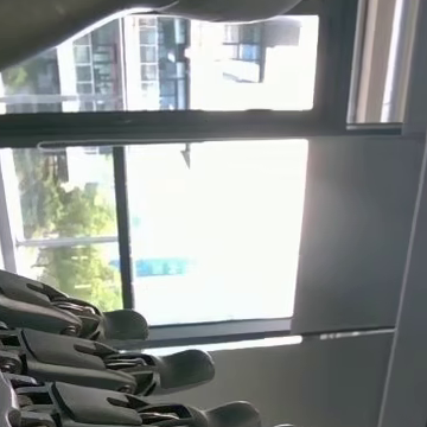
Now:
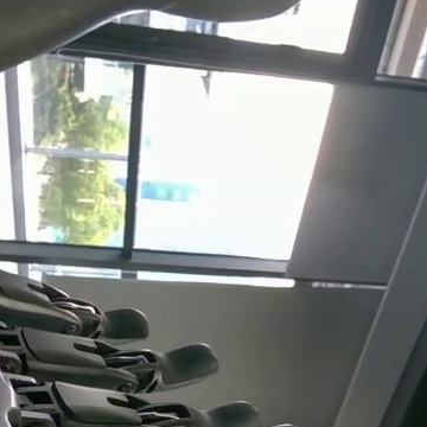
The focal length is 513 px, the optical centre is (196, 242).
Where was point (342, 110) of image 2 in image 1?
[319, 160]
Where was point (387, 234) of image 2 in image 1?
[385, 275]
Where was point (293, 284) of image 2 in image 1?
[301, 339]
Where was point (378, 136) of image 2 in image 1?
[359, 182]
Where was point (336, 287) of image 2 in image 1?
[344, 336]
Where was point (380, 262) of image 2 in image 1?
[383, 304]
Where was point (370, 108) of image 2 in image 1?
[346, 154]
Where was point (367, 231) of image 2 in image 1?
[365, 276]
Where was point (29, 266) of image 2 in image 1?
hidden
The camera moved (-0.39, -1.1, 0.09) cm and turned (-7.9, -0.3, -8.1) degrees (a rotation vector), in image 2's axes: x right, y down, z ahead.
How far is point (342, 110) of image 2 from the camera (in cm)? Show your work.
Same point in image 1: (319, 160)
Lens distortion: small
Without the rotation = (319, 160) rotated by (7.9, 0.3, 8.1) degrees = (341, 105)
Shift in y = 105 - 110 = -5 px, too small to triangulate
Estimated depth ≈ 222.0 cm
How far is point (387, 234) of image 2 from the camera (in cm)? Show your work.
Same point in image 1: (385, 275)
Lens distortion: small
Without the rotation = (385, 275) rotated by (7.9, 0.3, 8.1) degrees = (386, 231)
Shift in y = 231 - 234 = -3 px, too small to triangulate
Estimated depth ≈ 246.8 cm
